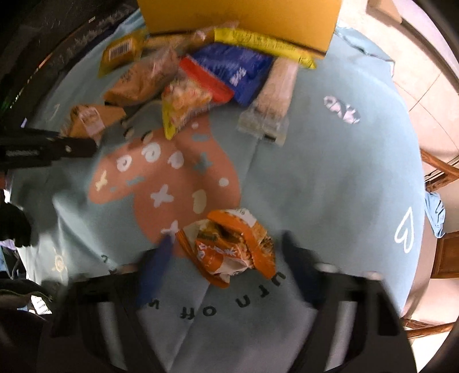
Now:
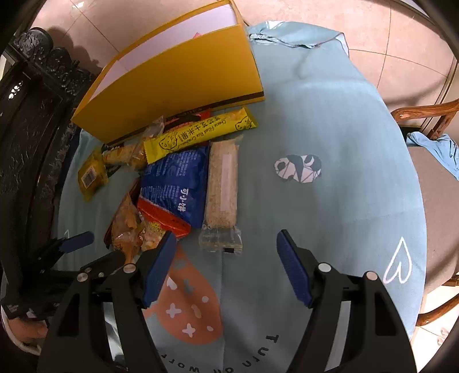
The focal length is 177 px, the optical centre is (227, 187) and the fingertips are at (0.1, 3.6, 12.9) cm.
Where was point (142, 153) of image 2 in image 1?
[205, 36]
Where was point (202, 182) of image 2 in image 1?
[258, 77]
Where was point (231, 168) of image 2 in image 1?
[293, 76]
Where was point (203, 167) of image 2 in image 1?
[262, 68]
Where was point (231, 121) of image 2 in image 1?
[298, 54]
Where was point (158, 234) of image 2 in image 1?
[194, 89]
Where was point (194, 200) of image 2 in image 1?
[246, 85]
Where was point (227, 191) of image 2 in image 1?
[287, 87]
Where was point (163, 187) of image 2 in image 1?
[221, 61]
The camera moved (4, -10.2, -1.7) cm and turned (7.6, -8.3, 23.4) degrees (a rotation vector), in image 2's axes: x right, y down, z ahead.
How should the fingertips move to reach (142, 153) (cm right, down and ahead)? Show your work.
In image 1: (205, 36)
Lens distortion: too large to triangulate
Depth ≈ 20.6 cm
Right of the camera ≈ -10.9 cm
Down from the camera ≈ -4.4 cm
From the fingertips = (right, down, depth) - fingertips = (-10.9, -4.4, 20.6) - (0.1, 3.6, 12.9) = (-11.0, -8.0, 7.7) cm
Between the fingers? no
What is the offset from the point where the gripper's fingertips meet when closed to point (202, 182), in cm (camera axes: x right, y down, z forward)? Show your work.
In image 1: (258, 77)
Lens distortion: too large to triangulate
Depth ≈ 18.8 cm
Right of the camera = (x - centre x) · depth / focal length = (202 - 227) · 18.8 / 177 = -2.7 cm
Down from the camera = (y - centre y) · depth / focal length = (182 - 187) · 18.8 / 177 = -0.5 cm
From the fingertips = (right, down, depth) - fingertips = (-2.7, -0.5, 18.8) - (0.1, 3.6, 12.9) = (-2.8, -4.1, 5.9) cm
Between the fingers? no
